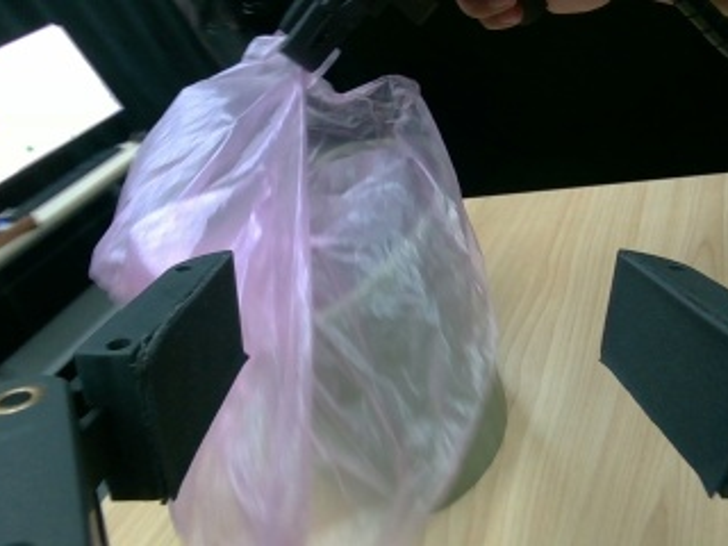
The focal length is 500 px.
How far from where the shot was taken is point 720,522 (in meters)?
0.257

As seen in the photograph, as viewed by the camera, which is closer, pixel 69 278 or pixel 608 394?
pixel 608 394

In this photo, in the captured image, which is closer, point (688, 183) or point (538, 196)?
point (688, 183)

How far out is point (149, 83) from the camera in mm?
2148

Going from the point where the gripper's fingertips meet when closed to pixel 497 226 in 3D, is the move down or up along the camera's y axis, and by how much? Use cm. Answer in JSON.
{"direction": "up", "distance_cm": 5.6}

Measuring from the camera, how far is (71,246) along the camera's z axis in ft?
6.290

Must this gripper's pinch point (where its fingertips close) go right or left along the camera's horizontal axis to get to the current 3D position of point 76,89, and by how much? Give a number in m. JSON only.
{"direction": "left", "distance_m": 1.087}

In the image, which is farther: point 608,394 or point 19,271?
point 19,271

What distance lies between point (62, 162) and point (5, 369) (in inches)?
30.22

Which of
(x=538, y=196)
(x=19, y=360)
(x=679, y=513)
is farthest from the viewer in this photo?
(x=19, y=360)

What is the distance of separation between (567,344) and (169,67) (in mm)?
2315

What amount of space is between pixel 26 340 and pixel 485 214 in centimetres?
186.2

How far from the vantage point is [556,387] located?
0.367 metres

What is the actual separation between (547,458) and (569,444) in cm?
1.8

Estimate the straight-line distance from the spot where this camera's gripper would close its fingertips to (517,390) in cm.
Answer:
30.5

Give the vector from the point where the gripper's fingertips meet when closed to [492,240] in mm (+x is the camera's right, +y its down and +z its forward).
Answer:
(130, -39, 437)

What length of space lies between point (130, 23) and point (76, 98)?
1.498 feet

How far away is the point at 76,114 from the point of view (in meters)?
1.878

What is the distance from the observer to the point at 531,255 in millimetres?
499

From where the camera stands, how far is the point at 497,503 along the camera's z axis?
32.1 centimetres

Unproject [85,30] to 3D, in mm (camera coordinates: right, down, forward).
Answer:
(-1079, -941, 1947)

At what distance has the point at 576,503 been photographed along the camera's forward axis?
29.8cm

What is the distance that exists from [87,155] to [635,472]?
215.9cm

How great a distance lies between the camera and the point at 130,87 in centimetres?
208.4

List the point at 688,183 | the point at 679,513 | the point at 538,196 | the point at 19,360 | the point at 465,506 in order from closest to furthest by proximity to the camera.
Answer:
the point at 679,513 → the point at 465,506 → the point at 688,183 → the point at 538,196 → the point at 19,360

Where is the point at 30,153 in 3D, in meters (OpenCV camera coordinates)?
(-1.169, -0.420, 1.770)

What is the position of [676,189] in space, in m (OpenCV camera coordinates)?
(0.309, -0.082, 0.472)
